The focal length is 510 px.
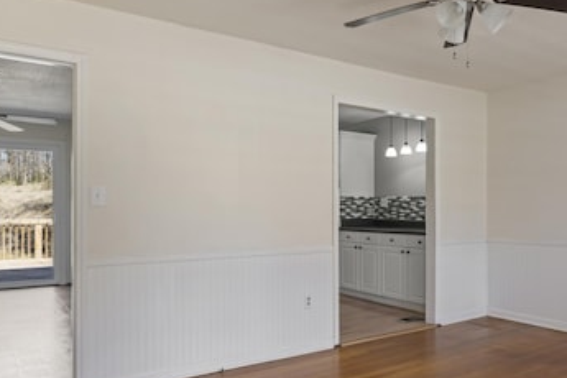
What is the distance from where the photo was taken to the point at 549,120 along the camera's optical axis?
4782mm

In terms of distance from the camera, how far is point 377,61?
4268 millimetres

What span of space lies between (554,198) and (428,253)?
1.30m

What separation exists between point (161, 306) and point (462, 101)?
362cm

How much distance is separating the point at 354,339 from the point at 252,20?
2.78 meters

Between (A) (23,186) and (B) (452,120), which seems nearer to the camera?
(B) (452,120)

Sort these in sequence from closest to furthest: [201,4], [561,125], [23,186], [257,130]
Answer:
[201,4] < [257,130] < [561,125] < [23,186]

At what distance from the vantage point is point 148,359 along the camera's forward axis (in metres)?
3.37

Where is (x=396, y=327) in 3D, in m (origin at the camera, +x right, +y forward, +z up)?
(1.09, 4.80, -1.33)

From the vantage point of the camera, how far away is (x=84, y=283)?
3.17 metres

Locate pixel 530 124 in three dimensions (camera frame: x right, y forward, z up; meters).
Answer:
(2.46, 4.96, 0.64)

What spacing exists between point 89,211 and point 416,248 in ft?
11.5

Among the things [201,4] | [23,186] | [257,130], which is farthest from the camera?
[23,186]

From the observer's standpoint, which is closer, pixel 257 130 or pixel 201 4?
pixel 201 4

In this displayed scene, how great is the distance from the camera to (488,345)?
418 cm

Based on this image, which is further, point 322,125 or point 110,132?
point 322,125

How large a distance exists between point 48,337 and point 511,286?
4.48m

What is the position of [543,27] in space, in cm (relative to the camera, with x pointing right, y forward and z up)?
(177, 340, 110)

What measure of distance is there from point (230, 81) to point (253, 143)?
0.49 meters

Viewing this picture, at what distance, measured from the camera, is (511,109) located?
512cm

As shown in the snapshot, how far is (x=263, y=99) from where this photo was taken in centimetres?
390

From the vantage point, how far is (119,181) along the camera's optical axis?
329 cm

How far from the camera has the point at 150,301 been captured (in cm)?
339
